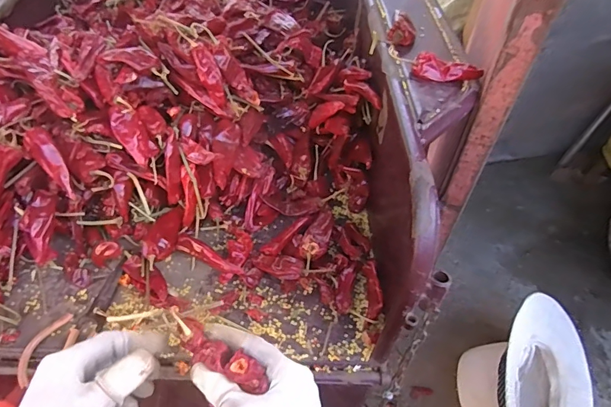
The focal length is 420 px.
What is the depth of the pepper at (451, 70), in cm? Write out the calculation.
Edge pixels: (413, 61), (481, 77)
Actual span ~ 7.2 cm
Span in pixels = sqrt((481 - 413)**2 + (77 - 61)**2) = 70 px
Depth = focal length * actual span / span in pixels = 420 * 7.2 / 70 = 43.2 cm
